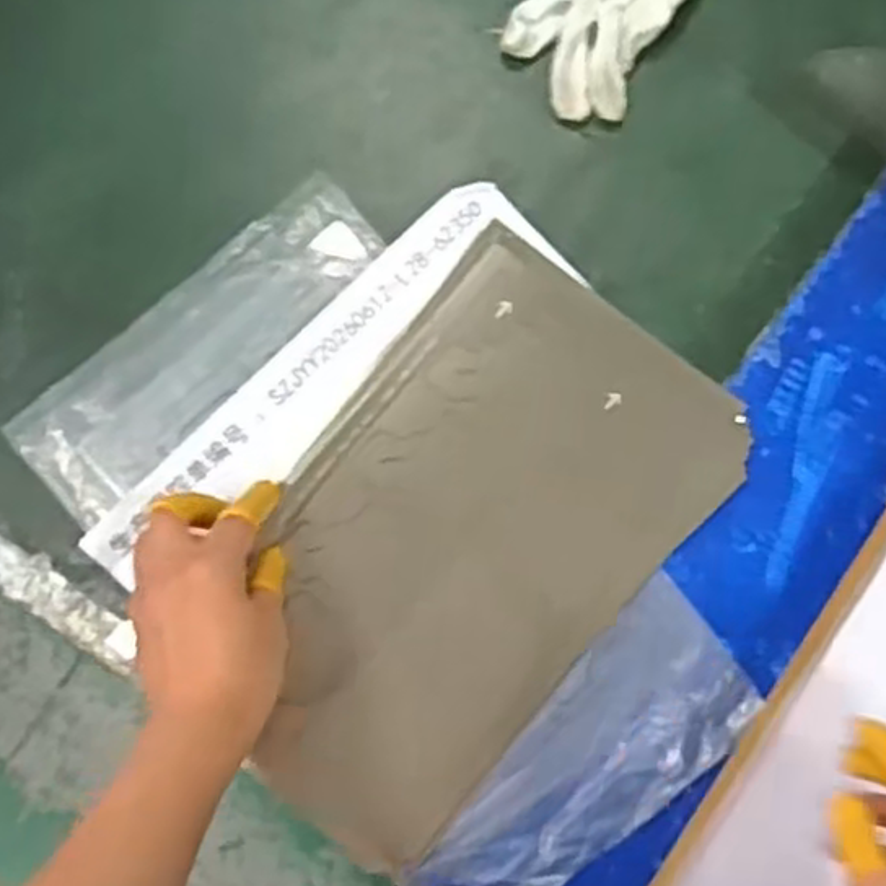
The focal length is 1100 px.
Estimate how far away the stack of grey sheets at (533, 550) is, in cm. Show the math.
Opposite edges: (644, 328), (275, 793)
Physical size ≈ 32.3 cm
Size in the image = √((644 - 275)² + (793 - 328)²) = 594 px
Distance from the camera = focal length · physical size / size in the image = 1100 · 32.3 / 594 = 59.8 cm
